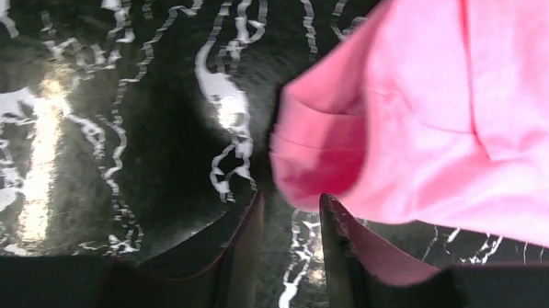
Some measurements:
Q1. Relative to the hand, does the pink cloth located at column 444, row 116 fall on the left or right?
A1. right

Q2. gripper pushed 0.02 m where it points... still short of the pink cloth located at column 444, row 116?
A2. yes

